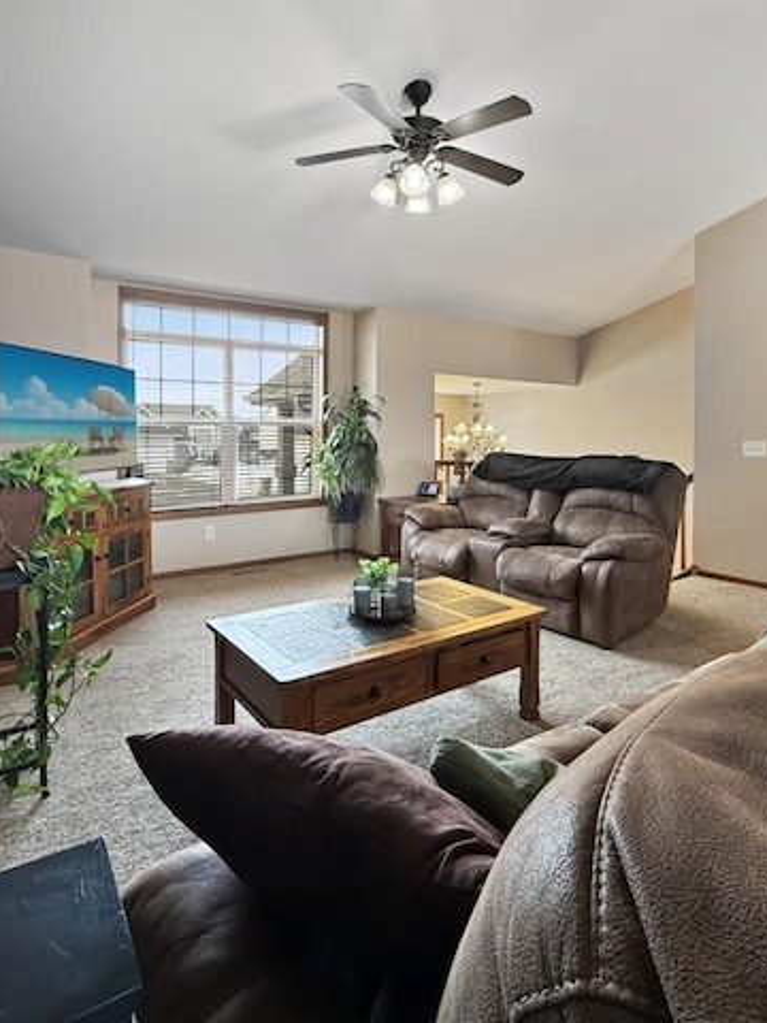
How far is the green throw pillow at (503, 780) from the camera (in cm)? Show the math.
Edges: (439, 739), (529, 805)
Real size ≈ 16.8 cm
Size in pixels = √((529 − 439)² + (805 − 739)²) = 112 px
Focal length ≈ 610 px
Depth = focal length × real size ÷ size in pixels = 610 × 16.8 ÷ 112 = 91.5 cm
